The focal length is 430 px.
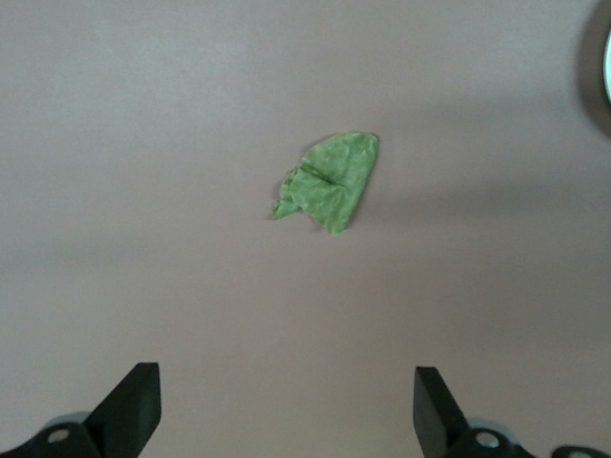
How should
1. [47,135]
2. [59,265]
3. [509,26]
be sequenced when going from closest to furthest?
[509,26] → [47,135] → [59,265]

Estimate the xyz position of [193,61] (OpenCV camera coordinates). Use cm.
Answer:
(-11.9, -17.7, 45.5)

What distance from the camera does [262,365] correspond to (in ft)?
1.853

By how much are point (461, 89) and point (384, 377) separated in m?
0.366

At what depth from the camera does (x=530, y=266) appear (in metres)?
0.509

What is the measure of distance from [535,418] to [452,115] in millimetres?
425

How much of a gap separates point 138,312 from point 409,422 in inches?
15.25

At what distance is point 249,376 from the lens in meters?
0.571

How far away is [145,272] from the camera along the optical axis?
532 millimetres

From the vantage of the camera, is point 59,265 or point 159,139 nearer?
point 159,139

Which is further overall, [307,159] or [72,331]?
[72,331]

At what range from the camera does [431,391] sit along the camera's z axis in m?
0.130

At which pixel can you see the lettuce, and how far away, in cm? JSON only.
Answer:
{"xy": [328, 183], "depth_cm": 47.3}

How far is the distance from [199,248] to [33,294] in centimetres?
22.5

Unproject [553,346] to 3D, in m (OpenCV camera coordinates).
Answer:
(0.316, 0.150, 0.540)

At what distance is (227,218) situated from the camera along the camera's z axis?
506 mm

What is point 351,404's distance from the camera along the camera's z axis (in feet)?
1.896

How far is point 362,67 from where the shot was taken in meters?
0.450
